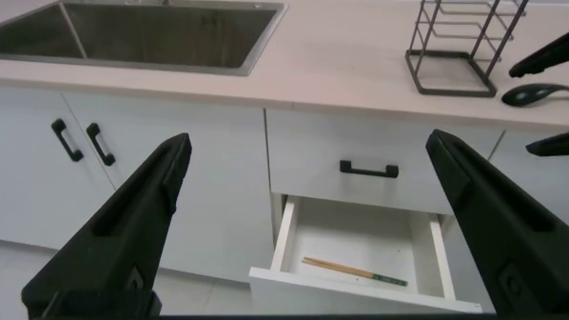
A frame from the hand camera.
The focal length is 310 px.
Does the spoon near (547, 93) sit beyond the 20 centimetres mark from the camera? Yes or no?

yes

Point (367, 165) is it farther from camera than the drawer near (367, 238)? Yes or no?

no

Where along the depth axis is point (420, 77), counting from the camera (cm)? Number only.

52.4

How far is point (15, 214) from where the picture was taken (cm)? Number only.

92.6

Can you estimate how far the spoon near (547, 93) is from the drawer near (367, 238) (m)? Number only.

0.461

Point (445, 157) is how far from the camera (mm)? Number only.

118

